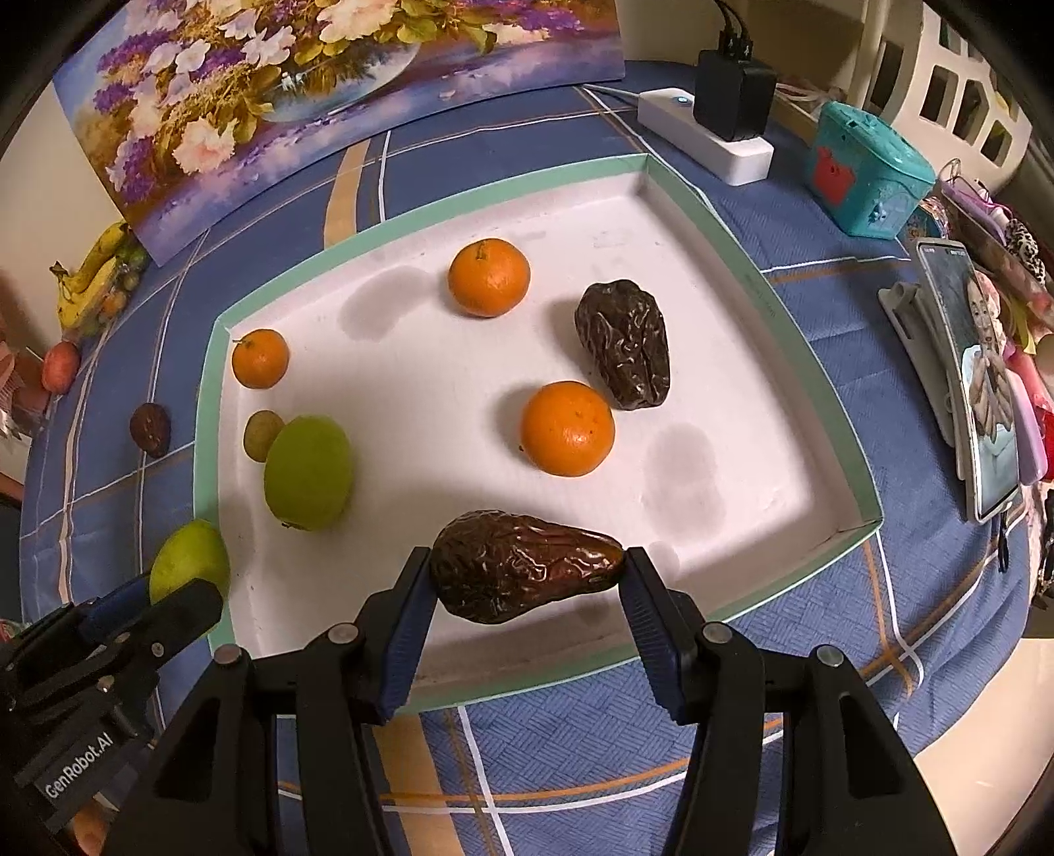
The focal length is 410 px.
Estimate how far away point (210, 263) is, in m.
0.267
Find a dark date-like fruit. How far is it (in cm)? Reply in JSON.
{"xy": [623, 343], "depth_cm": 14.8}
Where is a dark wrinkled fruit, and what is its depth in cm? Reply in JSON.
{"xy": [523, 575], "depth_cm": 10.4}
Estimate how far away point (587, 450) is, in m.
0.139
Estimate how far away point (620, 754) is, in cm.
12.3
